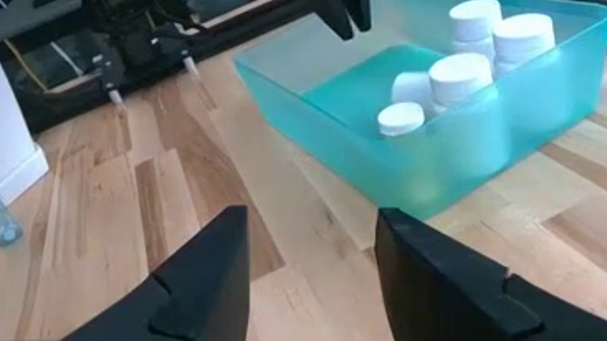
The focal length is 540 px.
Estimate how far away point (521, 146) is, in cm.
34.1
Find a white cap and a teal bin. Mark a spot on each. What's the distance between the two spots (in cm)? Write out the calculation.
White cap: pixel (401, 118), depth ≈ 31.8 cm
Teal bin: pixel (316, 76), depth ≈ 54.8 cm
Gap in the image plane ≈ 5.8 cm
Depth gap = 54.8 - 31.8 = 23.0 cm
Distance = √(gap in the image plane² + depth gap²) = √(5.8² + 23.0²) = 23.7 cm
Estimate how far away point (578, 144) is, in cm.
34.3
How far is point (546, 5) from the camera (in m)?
0.38
